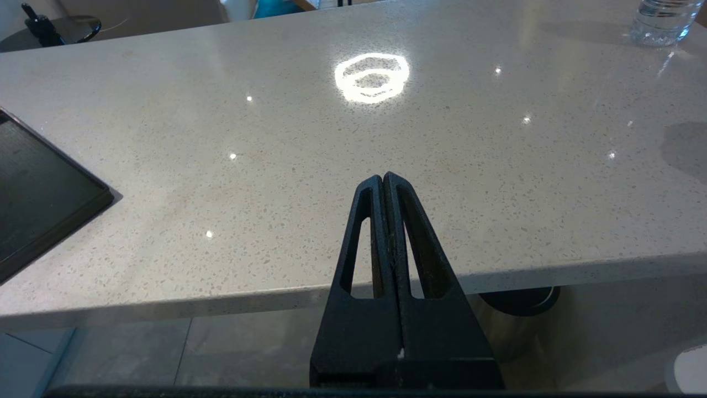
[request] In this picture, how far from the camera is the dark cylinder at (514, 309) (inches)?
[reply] That's 31.8 in.
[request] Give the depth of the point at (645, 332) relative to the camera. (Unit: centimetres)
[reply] I'd estimate 62.9 cm.
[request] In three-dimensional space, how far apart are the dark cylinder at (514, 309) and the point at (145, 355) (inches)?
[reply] Estimated: 43.8 in.
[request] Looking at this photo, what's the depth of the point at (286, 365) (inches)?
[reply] That's 41.9 in.
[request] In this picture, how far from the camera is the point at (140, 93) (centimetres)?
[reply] The point at (140, 93) sits about 55.7 cm away.
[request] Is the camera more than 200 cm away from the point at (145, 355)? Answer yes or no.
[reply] No
